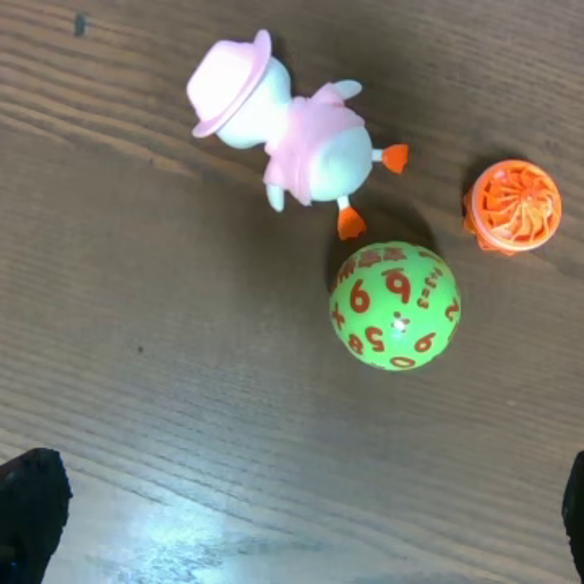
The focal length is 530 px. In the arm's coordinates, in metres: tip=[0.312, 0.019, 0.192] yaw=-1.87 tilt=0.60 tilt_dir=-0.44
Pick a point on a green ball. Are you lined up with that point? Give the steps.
Green ball: at (395, 305)
Spot straight below the gripper: (271, 402)
Gap right in the picture ≈ 0.053 m
Gap up in the picture ≈ 0.048 m
Picture right, in the arm's axes = (cos(yaw), sin(yaw)) = (cos(-1.87), sin(-1.87)) = (-0.295, -0.956)
Picture up, in the arm's axes = (-sin(yaw), cos(yaw)) = (0.956, -0.295)
Move = gap right * picture right + gap up * picture up = 0.053 * (-0.295, -0.956) + 0.048 * (0.956, -0.295) = (0.030, -0.065) m
Goal = tip + move = (0.312, 0.019) + (0.030, -0.065) = (0.342, -0.046) m
Length of the move = sqrt(0.030^2 + (-0.065)^2) = 0.072 m
Lined up (within 0.02 m)? 0.072 >= 0.02, so no
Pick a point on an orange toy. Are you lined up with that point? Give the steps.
Orange toy: at (515, 205)
Spot straight below the gripper: (271, 402)
Gap right in the picture ≈ 0.132 m
Gap up in the picture ≈ 0.110 m
Picture right, in the arm's axes = (cos(yaw), sin(yaw)) = (cos(-1.87), sin(-1.87)) = (-0.295, -0.956)
Picture up, in the arm's axes = (-sin(yaw), cos(yaw)) = (0.956, -0.295)
Move = gap right * picture right + gap up * picture up = 0.132 * (-0.295, -0.956) + 0.110 * (0.956, -0.295) = (0.066, -0.159) m
Goal = tip + move = (0.312, 0.019) + (0.066, -0.159) = (0.378, -0.140) m
Length of the move = sqrt(0.066^2 + (-0.159)^2) = 0.172 m
Lined up (within 0.02 m)? 0.172 >= 0.02, so no
